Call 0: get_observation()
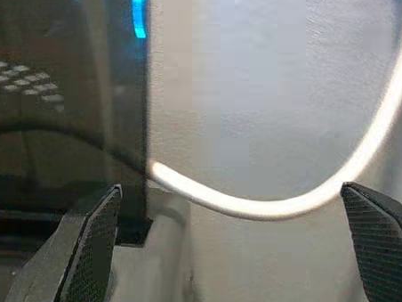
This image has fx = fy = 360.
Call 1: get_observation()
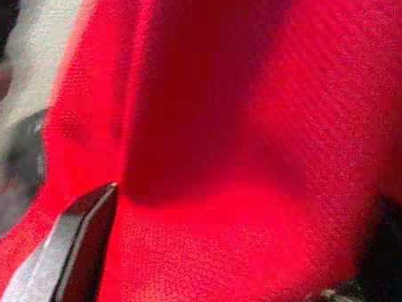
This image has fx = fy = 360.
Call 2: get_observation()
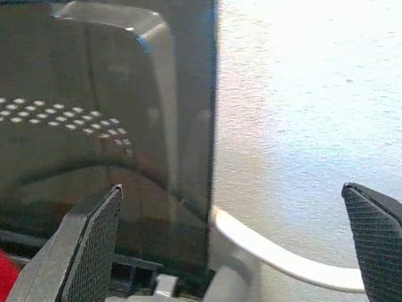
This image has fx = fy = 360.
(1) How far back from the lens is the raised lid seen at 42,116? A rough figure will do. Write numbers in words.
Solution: thirty-three centimetres
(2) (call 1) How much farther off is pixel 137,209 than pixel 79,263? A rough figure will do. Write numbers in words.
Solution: two centimetres
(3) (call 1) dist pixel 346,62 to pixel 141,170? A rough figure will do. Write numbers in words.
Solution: five centimetres
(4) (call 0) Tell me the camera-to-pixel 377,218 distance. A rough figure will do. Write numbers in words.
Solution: nine centimetres
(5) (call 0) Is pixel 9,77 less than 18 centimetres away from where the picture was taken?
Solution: no
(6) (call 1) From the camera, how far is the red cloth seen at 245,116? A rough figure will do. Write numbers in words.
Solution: eight centimetres
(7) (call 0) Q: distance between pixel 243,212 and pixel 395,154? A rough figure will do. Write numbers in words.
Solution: twenty-six centimetres
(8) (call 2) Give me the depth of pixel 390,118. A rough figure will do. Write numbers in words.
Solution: thirty-eight centimetres
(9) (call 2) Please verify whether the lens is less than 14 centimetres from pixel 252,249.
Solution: no
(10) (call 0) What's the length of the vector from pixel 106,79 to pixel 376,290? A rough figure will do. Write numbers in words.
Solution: twenty-four centimetres
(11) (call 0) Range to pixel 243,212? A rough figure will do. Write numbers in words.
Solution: twenty-nine centimetres
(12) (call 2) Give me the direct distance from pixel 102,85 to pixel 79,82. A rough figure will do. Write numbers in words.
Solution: two centimetres
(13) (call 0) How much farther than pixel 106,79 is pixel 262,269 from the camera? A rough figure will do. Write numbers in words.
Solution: twenty-one centimetres
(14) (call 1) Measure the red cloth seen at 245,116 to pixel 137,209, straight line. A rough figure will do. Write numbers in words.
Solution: four centimetres
